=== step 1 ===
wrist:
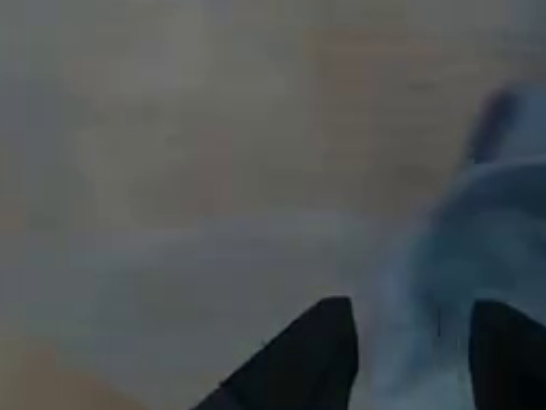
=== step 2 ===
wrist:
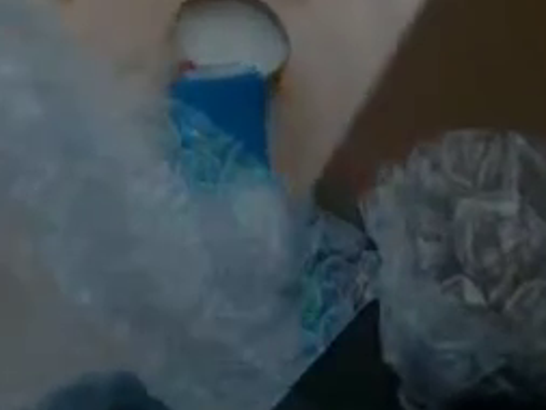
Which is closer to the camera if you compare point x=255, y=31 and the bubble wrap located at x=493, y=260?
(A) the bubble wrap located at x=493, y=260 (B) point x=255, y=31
(A) the bubble wrap located at x=493, y=260
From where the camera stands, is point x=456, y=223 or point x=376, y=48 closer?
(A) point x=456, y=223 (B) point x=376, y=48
(A) point x=456, y=223
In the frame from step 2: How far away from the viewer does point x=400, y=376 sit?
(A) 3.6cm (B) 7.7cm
(B) 7.7cm
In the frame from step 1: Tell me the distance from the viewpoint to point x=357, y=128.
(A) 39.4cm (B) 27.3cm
(B) 27.3cm
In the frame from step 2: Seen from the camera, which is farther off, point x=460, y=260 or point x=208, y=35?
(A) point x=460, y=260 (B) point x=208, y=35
(B) point x=208, y=35
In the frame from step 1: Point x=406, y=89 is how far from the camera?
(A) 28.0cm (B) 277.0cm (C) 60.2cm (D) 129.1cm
(A) 28.0cm
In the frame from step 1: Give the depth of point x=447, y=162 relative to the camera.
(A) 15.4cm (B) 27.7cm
(B) 27.7cm
